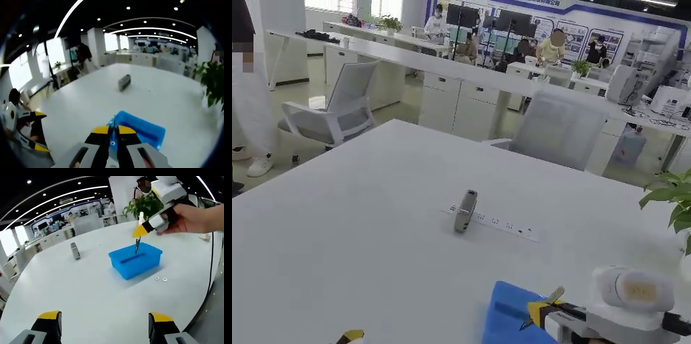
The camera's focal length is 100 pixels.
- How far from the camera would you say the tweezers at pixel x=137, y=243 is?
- Approximately 0.26 m.
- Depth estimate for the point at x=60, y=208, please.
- Approximately 4.35 m.
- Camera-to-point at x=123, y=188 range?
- Approximately 2.57 m.
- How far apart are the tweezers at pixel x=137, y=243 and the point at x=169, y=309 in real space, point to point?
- Approximately 0.19 m.
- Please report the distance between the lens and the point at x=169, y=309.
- Approximately 0.18 m.
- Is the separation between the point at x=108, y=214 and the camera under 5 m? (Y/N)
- Y.
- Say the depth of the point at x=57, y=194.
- Approximately 3.22 m.
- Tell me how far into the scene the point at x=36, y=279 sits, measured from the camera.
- Approximately 0.39 m.
